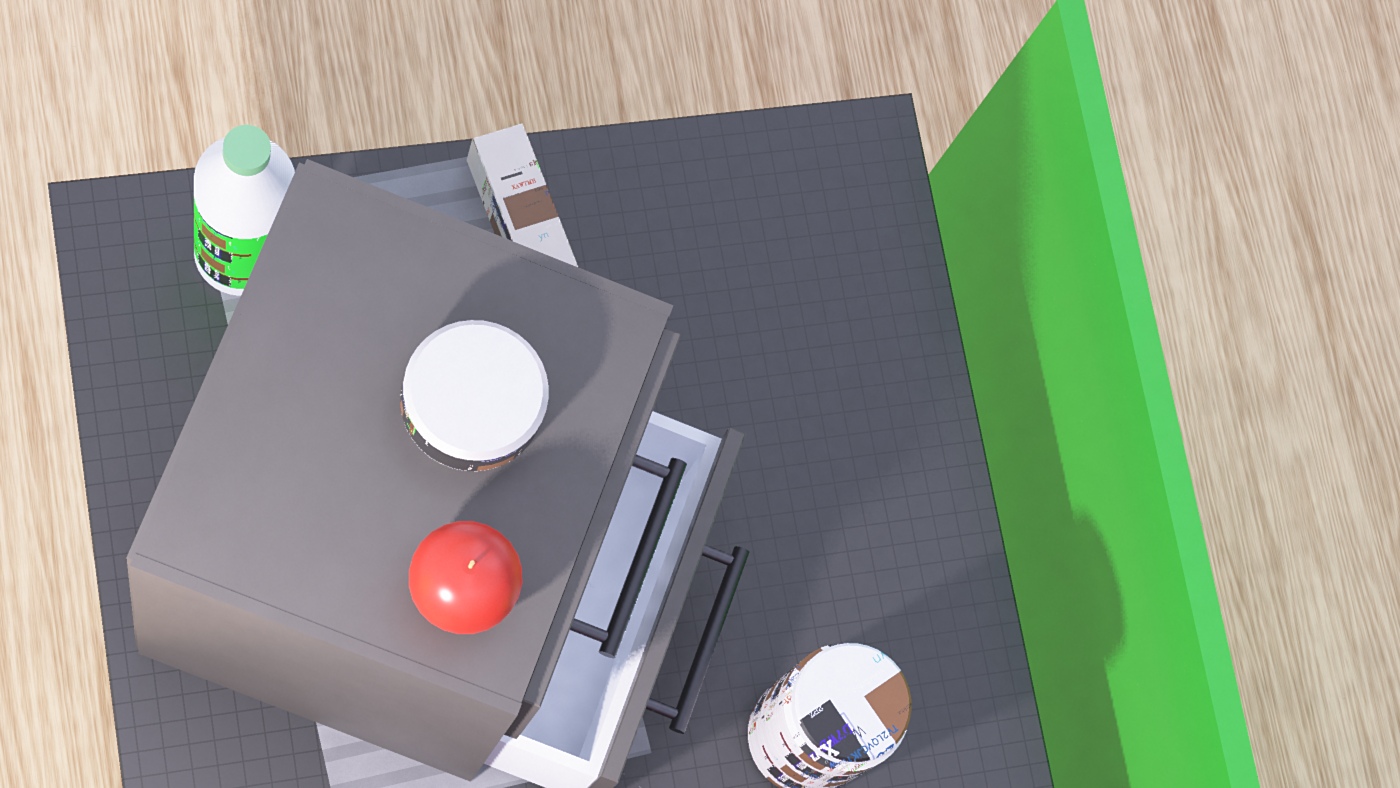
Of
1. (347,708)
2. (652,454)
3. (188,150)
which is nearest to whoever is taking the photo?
(347,708)

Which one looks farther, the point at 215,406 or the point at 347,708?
the point at 347,708

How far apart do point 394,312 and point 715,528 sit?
0.38 m

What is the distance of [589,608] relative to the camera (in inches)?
74.85

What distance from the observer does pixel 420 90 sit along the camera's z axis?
2639mm

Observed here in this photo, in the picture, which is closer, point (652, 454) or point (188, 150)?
point (652, 454)

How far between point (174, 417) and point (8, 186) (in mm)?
732

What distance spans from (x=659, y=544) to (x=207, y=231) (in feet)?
1.23

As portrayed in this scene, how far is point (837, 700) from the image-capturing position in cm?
177.3

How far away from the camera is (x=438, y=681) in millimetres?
1596

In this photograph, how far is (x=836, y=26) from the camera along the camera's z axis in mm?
2734

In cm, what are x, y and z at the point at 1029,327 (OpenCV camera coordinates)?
(25.0, -5.0, 209.8)

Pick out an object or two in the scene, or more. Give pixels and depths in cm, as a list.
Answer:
- bottle (236, 204): 177.6 cm

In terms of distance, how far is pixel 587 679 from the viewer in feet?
6.19

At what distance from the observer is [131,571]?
1.60 m

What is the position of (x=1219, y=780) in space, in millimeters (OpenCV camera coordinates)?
(346, 257, 1839)

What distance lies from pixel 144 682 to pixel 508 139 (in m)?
0.45

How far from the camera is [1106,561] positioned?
6.554ft
